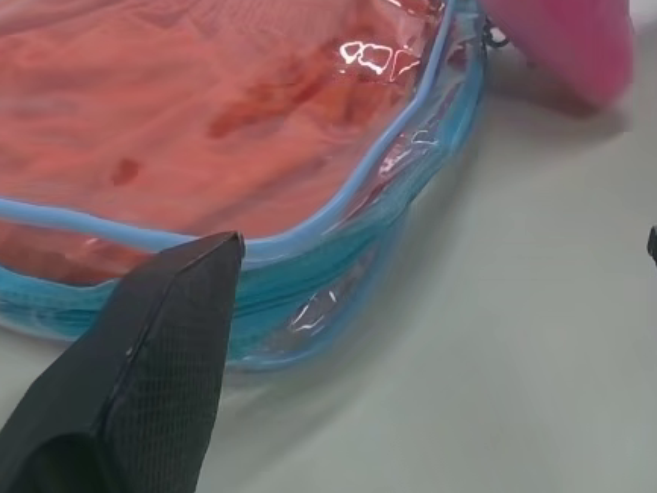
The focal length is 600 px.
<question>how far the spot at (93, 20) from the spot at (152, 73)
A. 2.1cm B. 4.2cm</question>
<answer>B.</answer>
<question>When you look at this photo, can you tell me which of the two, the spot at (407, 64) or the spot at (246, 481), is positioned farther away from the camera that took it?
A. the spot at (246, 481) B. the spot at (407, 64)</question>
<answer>B.</answer>
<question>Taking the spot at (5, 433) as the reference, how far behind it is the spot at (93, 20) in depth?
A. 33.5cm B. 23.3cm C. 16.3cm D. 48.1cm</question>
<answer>C.</answer>
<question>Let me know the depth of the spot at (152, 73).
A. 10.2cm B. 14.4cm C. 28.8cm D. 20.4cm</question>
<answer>D.</answer>
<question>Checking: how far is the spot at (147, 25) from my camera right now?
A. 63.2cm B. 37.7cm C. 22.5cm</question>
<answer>C.</answer>
